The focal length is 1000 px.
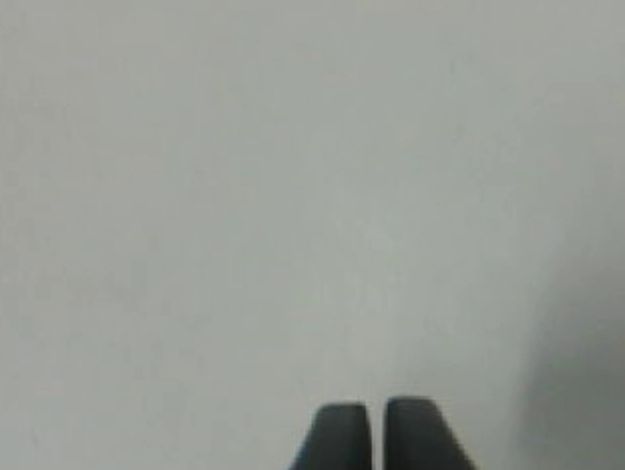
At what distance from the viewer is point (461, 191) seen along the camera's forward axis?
0.177 m

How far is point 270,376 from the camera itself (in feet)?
0.609

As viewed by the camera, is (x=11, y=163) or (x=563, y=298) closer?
(x=563, y=298)

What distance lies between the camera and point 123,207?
7.86 inches

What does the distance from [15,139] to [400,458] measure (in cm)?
13.7

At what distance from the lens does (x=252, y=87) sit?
191mm

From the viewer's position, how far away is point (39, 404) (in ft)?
0.683

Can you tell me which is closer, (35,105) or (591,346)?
(591,346)

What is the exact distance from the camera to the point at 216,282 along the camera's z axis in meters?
0.190

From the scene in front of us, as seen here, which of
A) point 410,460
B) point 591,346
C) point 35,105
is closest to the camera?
point 410,460

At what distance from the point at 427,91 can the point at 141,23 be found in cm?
6.0

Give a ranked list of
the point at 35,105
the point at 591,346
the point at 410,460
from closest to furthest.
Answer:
1. the point at 410,460
2. the point at 591,346
3. the point at 35,105

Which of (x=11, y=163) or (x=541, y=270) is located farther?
(x=11, y=163)

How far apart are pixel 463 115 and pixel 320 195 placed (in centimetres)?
3.0

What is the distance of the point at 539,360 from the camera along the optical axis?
0.558 feet

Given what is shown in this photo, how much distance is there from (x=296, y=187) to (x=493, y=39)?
45mm

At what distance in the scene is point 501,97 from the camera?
6.93 inches

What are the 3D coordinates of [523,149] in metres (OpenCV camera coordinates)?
(0.037, -0.015, 0.174)

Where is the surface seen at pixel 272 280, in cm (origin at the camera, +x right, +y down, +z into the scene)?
(-0.7, 0.8, 18.7)

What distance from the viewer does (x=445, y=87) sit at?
0.588ft

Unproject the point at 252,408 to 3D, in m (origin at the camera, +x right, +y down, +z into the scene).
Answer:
(-0.011, 0.032, 0.186)
